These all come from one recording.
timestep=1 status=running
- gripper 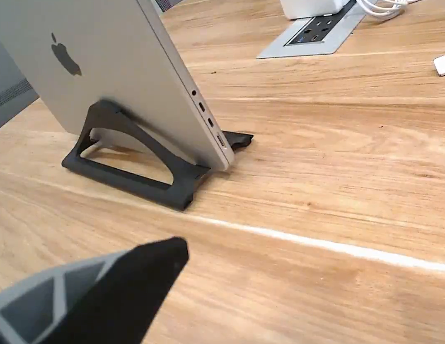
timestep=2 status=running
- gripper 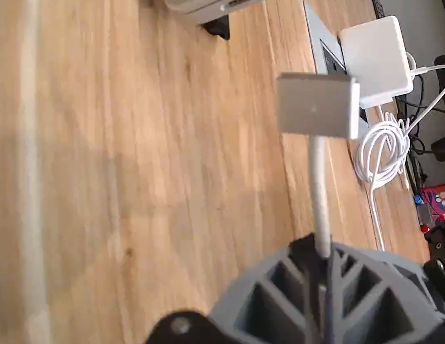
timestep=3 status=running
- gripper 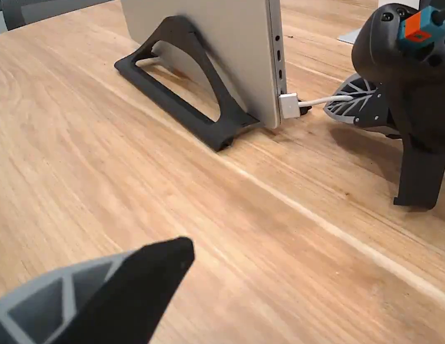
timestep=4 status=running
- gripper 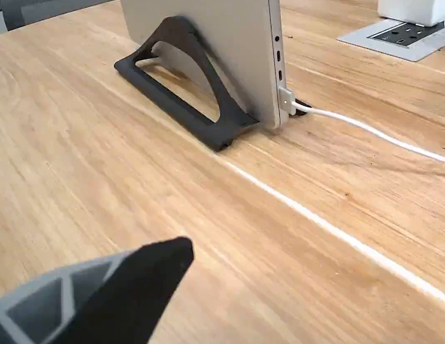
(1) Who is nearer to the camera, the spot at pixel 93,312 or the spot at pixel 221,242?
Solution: the spot at pixel 93,312
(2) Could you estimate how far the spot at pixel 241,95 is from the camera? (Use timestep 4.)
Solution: 0.334 metres
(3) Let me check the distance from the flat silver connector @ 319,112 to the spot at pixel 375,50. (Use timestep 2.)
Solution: 0.396 metres
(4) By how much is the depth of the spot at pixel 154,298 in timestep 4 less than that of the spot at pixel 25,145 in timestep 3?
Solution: 0.266 metres
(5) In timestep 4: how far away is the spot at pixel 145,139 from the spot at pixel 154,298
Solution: 0.260 metres
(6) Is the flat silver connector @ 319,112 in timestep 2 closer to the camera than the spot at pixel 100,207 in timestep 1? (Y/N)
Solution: Y
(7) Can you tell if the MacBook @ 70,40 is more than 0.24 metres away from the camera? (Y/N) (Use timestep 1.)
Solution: Y
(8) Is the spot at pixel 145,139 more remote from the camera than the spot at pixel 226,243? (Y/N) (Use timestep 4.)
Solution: Y
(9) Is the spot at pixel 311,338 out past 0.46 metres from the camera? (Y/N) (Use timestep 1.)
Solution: N
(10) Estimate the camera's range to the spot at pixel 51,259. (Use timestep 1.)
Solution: 0.371 metres
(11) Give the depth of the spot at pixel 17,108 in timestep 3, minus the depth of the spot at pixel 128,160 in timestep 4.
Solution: 0.105 metres
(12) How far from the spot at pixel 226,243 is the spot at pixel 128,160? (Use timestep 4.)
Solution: 0.123 metres
